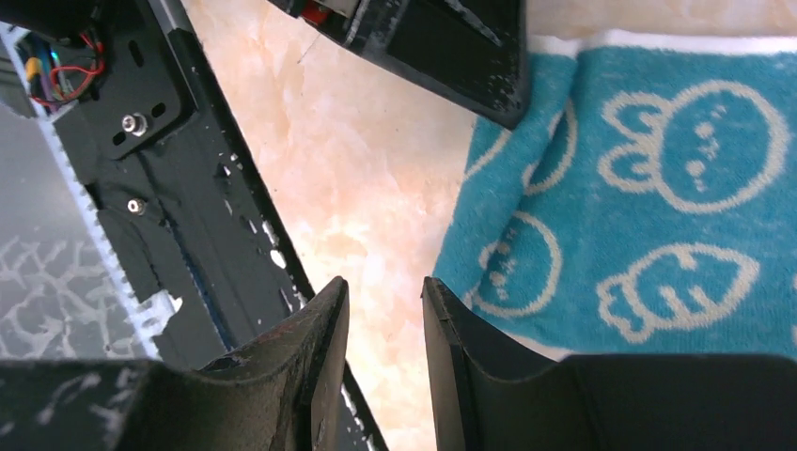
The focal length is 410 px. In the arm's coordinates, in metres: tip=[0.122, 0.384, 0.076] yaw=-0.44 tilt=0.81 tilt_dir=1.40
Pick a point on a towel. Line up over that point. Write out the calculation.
Towel: at (618, 251)
Going straight down, the gripper lands at: (423, 255)
Error right in the image ≈ 0.087 m
Error up in the image ≈ 0.010 m
Image right, in the arm's axes = (cos(yaw), sin(yaw)) = (cos(-0.44), sin(-0.44)) = (0.905, -0.426)
Image up, in the arm's axes = (-sin(yaw), cos(yaw)) = (0.426, 0.905)
Move = error right × image right + error up × image up = 0.087 × (0.905, -0.426) + 0.010 × (0.426, 0.905) = (0.083, -0.028) m
Target = tip + move = (0.122, 0.384) + (0.083, -0.028) = (0.205, 0.356) m
Length of the move = √(0.083² + (-0.028)²) = 0.088 m
Lined up before moving (within 0.02 m)? 0.088 ≥ 0.02, so no
